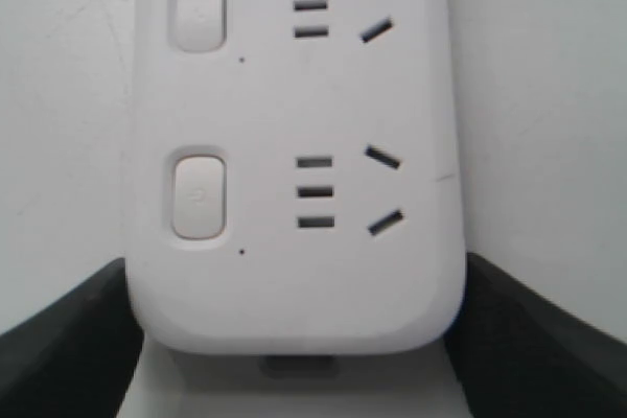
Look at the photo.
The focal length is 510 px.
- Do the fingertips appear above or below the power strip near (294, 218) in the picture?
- below
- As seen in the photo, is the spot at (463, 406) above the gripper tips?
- no
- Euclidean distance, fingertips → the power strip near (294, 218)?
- approx. 35 mm
